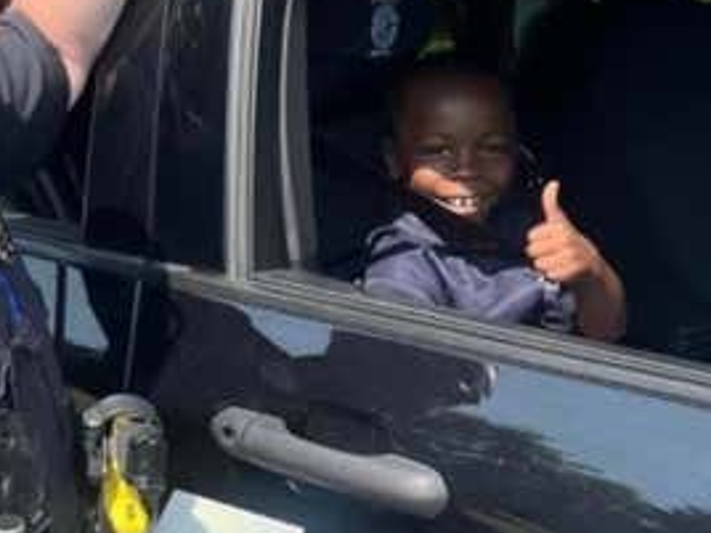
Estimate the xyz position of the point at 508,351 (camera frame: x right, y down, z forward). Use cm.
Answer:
(15, 8, 173)

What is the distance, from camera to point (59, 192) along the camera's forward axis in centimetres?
237

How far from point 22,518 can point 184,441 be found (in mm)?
217

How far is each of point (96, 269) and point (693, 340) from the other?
2.82ft

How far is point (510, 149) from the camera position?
2519 millimetres

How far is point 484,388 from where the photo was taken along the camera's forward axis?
172cm

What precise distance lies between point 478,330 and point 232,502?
32cm

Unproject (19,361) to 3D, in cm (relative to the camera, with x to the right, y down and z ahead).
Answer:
(-35, 10, 186)

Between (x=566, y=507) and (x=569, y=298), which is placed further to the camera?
(x=569, y=298)

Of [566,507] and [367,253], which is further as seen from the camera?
[367,253]

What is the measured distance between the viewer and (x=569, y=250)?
2247mm

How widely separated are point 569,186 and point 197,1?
37.2 inches

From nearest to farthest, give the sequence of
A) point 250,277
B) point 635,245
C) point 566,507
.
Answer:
1. point 566,507
2. point 250,277
3. point 635,245

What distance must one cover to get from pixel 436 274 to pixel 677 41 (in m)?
0.96

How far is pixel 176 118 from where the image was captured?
202 centimetres

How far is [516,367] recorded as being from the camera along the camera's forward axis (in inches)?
67.3

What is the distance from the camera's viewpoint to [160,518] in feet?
6.34

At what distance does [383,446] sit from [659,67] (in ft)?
4.46

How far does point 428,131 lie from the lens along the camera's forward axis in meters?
2.46

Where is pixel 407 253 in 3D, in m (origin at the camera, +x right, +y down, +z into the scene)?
(0.06, -0.02, 2.23)

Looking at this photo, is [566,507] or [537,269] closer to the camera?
[566,507]

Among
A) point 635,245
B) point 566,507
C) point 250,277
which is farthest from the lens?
point 635,245

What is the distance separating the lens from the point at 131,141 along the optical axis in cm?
207
